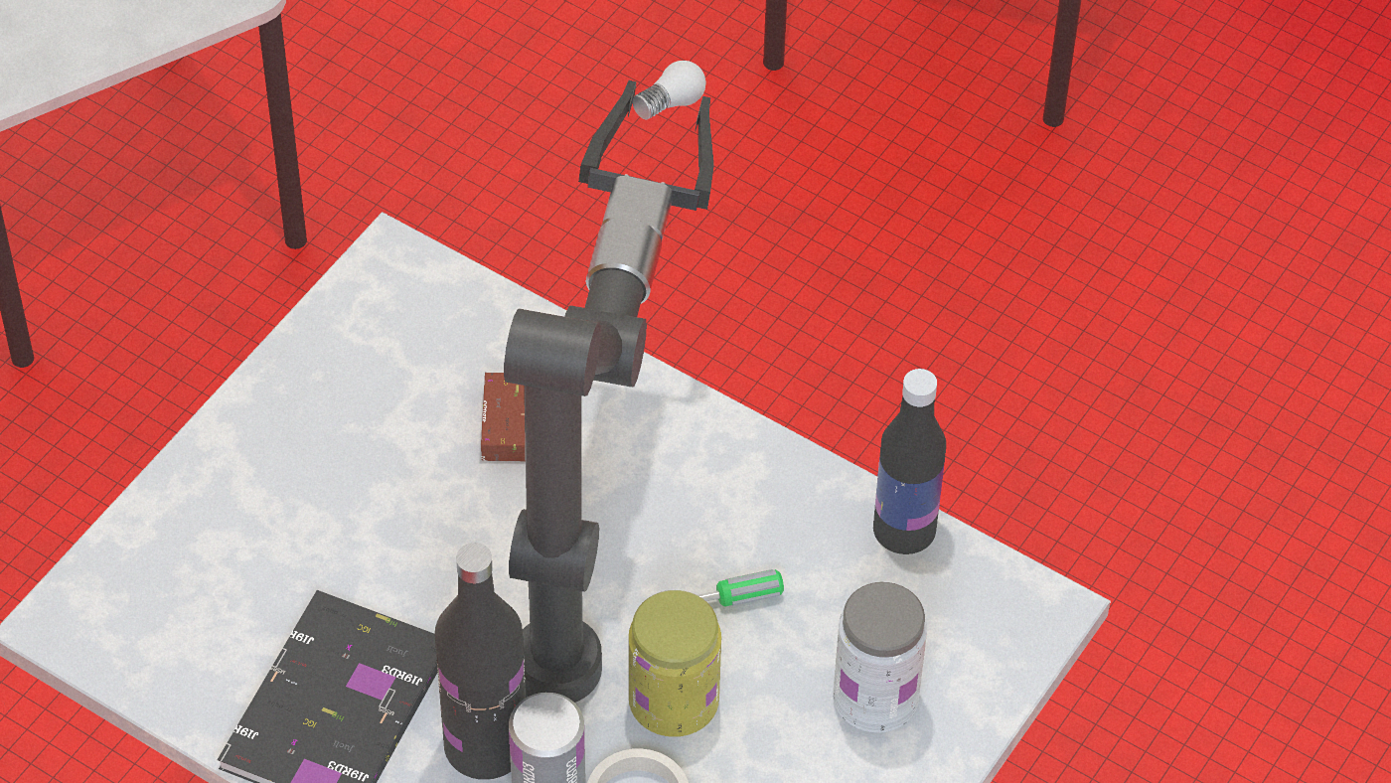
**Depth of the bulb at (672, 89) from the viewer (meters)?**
3.33 m

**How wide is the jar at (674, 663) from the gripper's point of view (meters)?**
0.08 m

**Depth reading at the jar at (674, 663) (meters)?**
3.15 m

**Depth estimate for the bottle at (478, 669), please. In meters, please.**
3.07 m

